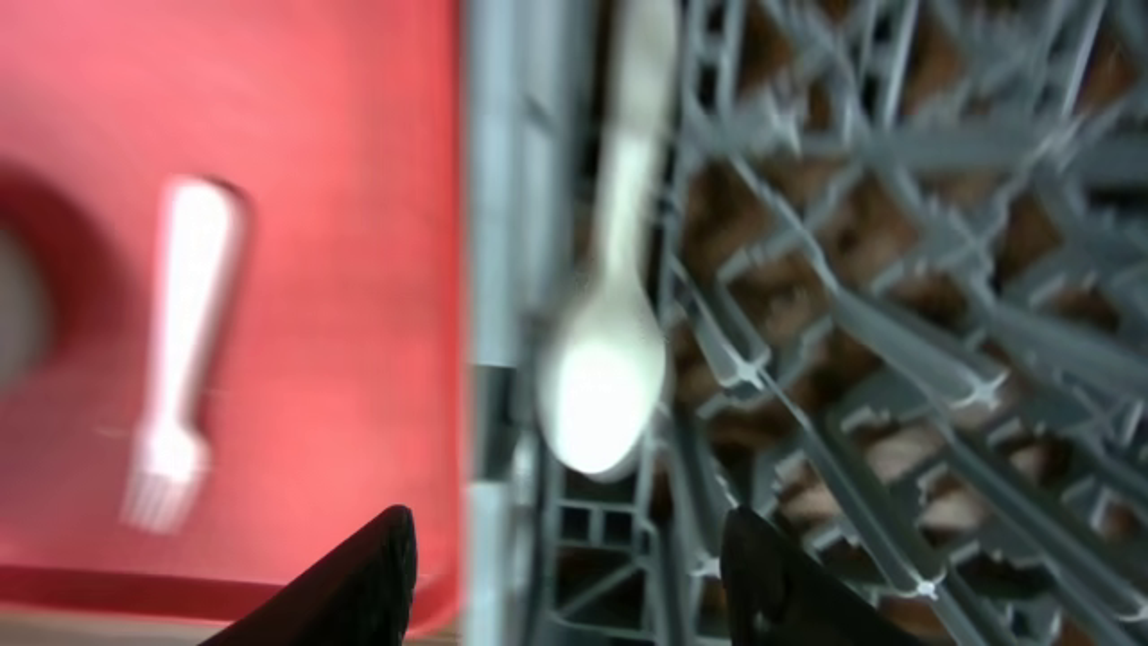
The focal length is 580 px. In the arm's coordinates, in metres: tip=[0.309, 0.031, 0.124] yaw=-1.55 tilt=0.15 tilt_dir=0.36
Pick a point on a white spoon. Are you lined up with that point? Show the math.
White spoon: pixel (610, 341)
Where the gripper would land: (582, 374)
Offset right in the image ~ 0.007 m
Offset up in the image ~ 0.008 m
Image right, in the arm's axes = (cos(yaw), sin(yaw)) = (cos(-1.55), sin(-1.55)) = (0.021, -1.000)
Image up, in the arm's axes = (-sin(yaw), cos(yaw)) = (1.000, 0.021)
Move = offset right * image right + offset up * image up = 0.007 * (0.021, -1.000) + 0.008 * (1.000, 0.021) = (0.008, -0.007) m
New position = tip + move = (0.309, 0.031) + (0.008, -0.007) = (0.317, 0.024) m
Length of the move = sqrt(0.008**2 + (-0.007)**2) = 0.011 m
Lined up (within 0.02 m)? 0.011 < 0.02, so yes
